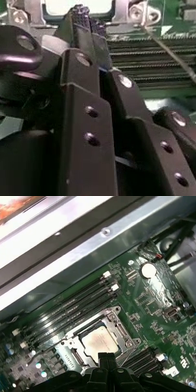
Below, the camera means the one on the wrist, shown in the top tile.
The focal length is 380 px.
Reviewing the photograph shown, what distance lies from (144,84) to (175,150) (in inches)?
6.61

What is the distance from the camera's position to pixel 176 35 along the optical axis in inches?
9.79

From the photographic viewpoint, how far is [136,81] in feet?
0.863

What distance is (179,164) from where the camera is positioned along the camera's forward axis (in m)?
0.094

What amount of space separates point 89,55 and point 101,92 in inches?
0.51

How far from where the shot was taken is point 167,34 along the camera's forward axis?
0.812 feet

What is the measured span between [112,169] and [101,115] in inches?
0.75

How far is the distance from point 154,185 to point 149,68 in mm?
177

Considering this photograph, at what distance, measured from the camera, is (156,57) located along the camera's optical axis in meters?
0.253

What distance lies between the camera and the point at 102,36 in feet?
0.493

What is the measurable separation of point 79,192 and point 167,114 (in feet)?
0.203

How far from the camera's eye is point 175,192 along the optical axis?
8.2 cm

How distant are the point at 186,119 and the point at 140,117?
2.4 cm

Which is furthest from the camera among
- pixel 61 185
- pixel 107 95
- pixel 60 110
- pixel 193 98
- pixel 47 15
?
pixel 193 98

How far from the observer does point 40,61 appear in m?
0.110

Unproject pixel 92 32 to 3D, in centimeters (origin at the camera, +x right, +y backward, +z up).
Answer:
(-0.2, -14.8, 2.6)

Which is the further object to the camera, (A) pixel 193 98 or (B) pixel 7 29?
(A) pixel 193 98

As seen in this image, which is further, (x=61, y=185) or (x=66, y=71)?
(x=66, y=71)

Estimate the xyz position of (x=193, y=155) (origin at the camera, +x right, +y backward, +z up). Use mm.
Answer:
(26, -113, -16)

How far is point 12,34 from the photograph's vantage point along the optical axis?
0.108m

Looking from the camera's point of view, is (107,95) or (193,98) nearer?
(107,95)

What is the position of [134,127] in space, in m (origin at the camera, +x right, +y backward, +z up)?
(0.009, -0.102, -0.008)

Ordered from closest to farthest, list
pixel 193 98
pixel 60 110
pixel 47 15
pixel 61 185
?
pixel 61 185, pixel 60 110, pixel 47 15, pixel 193 98
